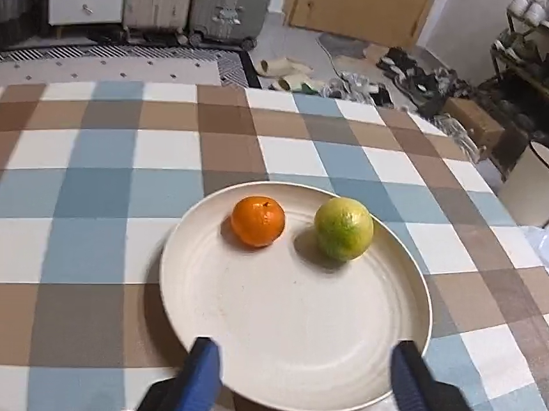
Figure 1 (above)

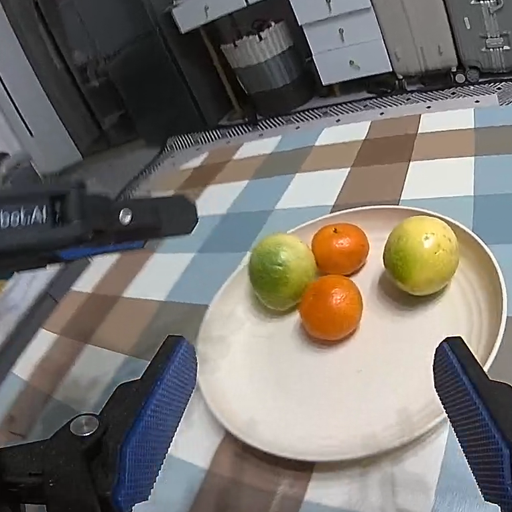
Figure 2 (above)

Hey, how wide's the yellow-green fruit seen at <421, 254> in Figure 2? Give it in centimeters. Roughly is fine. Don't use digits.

five centimetres

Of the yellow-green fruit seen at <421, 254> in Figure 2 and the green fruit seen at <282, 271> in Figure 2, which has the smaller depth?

the yellow-green fruit

